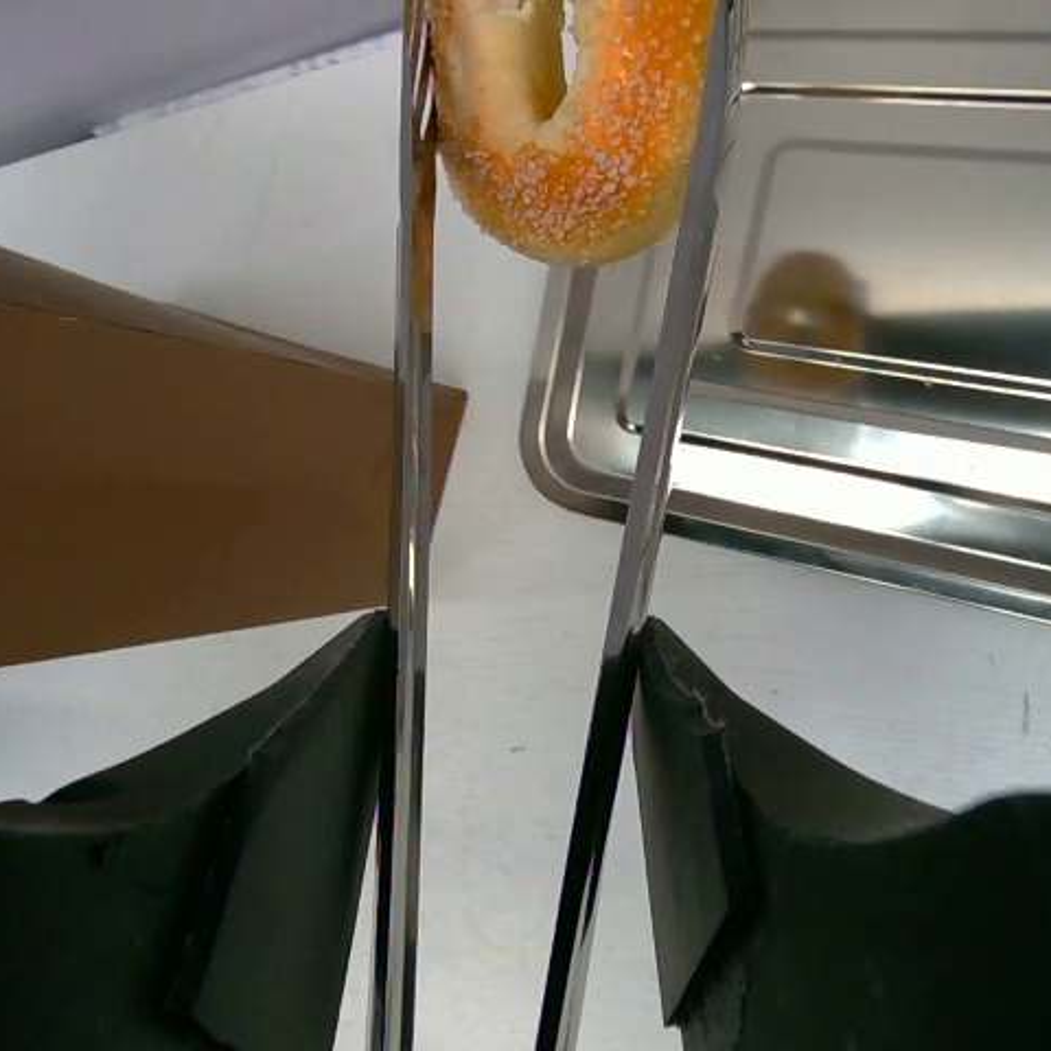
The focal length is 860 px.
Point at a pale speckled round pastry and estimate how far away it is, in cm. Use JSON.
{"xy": [561, 165], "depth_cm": 14.9}
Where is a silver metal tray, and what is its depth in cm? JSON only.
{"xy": [971, 388], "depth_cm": 33.6}
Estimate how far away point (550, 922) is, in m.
0.422
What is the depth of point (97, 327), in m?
0.231
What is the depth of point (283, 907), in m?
0.087
